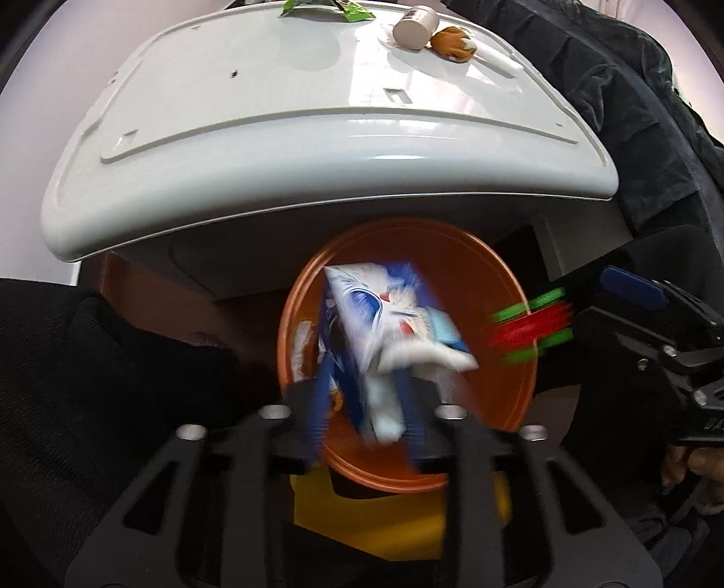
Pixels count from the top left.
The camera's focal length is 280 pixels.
Operator: How far does point (263, 147) lie from the point of view of this shot?
Robot: About 0.144 m from the camera.
Operator: Is point (261, 164) further back in the scene than point (248, 482)?
Robot: Yes
Operator: How far from point (263, 147) is point (261, 164)?
Robot: It comes to 0.018 m.
